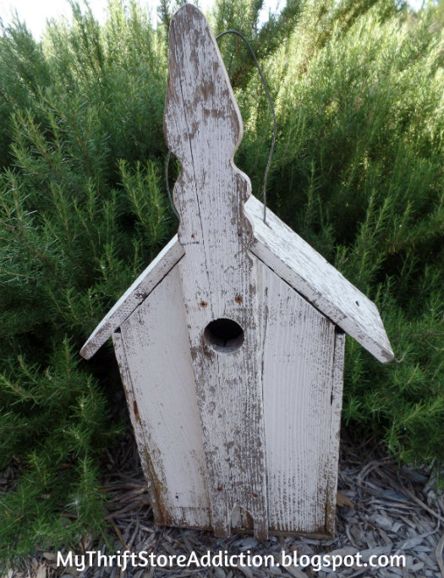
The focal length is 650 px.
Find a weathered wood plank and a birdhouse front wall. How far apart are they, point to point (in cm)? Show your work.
Weathered wood plank: pixel (215, 270), depth: about 68.9 cm
Birdhouse front wall: pixel (283, 407), depth: about 79.6 cm
Gap in the image plane: about 18.4 cm
Depth gap = 79.6 - 68.9 = 10.7 cm
Distance = sqrt(gap in the image plane^2 + depth gap^2) = sqrt(18.4^2 + 10.7^2) = 21.3 cm
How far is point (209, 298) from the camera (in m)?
0.705
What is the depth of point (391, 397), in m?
0.951
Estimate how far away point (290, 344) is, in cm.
75.1
